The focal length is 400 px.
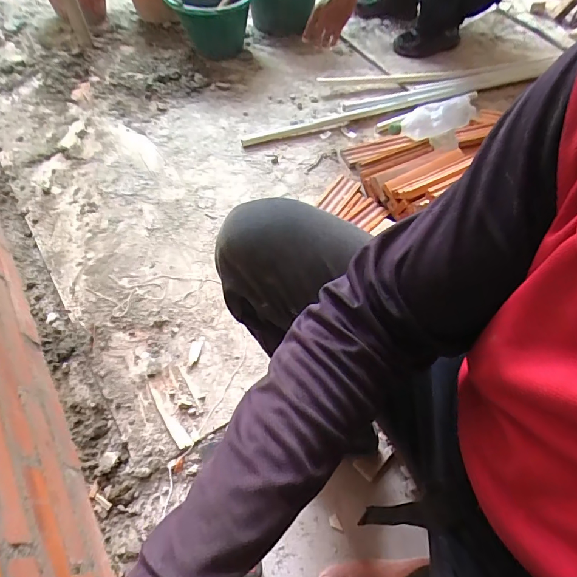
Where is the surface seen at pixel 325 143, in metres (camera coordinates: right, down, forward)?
(0.095, -0.373, 1.021)

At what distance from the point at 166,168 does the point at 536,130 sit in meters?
0.864

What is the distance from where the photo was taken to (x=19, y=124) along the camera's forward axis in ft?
3.296

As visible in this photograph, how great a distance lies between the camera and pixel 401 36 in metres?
1.322

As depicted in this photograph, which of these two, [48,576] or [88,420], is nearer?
[48,576]

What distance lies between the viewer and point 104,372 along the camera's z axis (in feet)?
2.283

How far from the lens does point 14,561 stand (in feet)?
1.158

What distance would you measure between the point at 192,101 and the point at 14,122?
1.476 feet

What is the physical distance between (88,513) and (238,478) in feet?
1.545

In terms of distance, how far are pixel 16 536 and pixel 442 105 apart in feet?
3.884

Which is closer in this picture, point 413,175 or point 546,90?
point 546,90

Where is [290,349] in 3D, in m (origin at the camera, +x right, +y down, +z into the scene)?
(0.002, 0.045, 0.291)

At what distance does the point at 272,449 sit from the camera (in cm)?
24.3

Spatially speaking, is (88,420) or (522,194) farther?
(88,420)

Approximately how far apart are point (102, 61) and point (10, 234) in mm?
602

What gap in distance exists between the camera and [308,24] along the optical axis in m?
0.882

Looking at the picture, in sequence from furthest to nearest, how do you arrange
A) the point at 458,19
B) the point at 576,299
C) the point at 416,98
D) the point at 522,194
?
the point at 458,19 > the point at 416,98 > the point at 522,194 > the point at 576,299

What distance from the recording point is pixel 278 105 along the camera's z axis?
103.6cm

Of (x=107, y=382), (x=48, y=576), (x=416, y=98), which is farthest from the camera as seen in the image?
(x=416, y=98)

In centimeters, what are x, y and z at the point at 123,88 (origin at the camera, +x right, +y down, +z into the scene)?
(-43.8, -53.2, 105.3)

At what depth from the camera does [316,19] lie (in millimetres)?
877

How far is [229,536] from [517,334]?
191 mm

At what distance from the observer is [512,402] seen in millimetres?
229
